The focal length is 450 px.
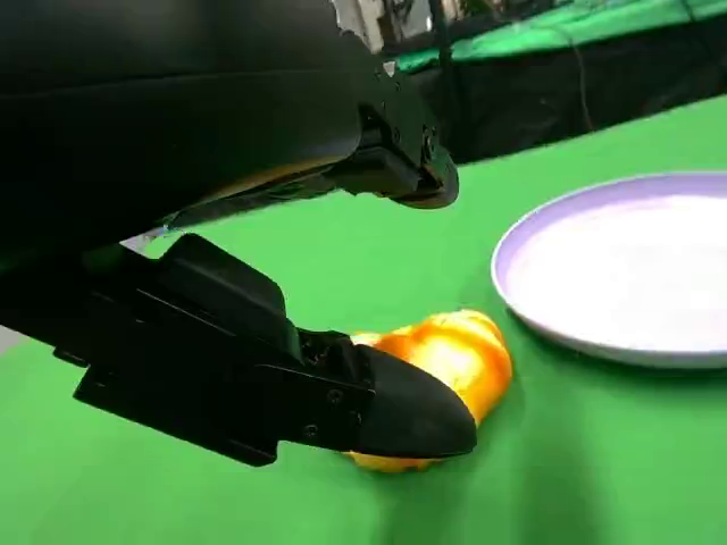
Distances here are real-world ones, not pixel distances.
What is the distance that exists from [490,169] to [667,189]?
232 millimetres

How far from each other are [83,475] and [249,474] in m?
0.127

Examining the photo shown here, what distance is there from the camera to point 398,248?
0.427 m

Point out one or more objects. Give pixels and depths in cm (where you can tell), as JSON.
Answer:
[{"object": "plate", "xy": [535, 318]}, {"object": "bread", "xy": [453, 355], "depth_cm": 20.4}]

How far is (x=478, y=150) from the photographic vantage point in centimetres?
91.6

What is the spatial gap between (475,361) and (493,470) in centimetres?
4.8

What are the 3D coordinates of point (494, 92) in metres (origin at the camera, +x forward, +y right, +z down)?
(0.854, 0.239, -0.350)

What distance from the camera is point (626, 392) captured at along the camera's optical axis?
0.207 metres

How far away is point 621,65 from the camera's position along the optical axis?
2.578 feet

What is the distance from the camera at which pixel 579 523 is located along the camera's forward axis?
16.4 centimetres

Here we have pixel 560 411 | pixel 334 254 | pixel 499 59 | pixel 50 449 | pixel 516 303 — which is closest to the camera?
pixel 560 411

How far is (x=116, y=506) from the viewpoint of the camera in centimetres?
24.8

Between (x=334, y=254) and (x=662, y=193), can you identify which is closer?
(x=662, y=193)

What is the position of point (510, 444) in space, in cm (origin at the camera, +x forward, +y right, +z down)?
(20.3, 6.4, 7.8)

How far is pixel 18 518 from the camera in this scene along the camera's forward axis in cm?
26.6

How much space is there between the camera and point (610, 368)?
222mm

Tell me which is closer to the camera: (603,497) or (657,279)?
(603,497)

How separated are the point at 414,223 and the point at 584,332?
248mm
